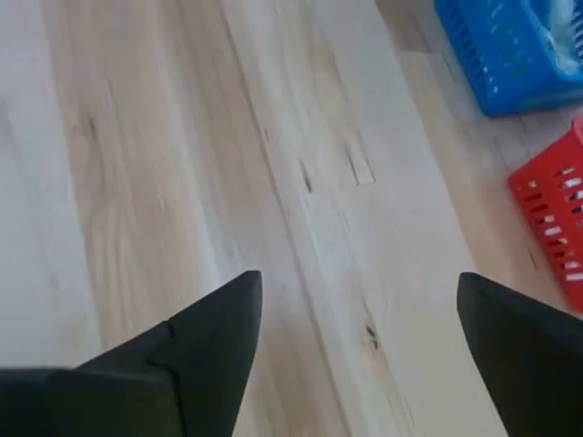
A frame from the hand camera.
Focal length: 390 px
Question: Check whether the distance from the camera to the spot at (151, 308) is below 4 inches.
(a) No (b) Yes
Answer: a

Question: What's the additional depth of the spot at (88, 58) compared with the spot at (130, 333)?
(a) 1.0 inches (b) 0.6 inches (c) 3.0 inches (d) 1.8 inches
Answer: a

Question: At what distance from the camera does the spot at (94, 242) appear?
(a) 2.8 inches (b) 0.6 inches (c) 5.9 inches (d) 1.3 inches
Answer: c

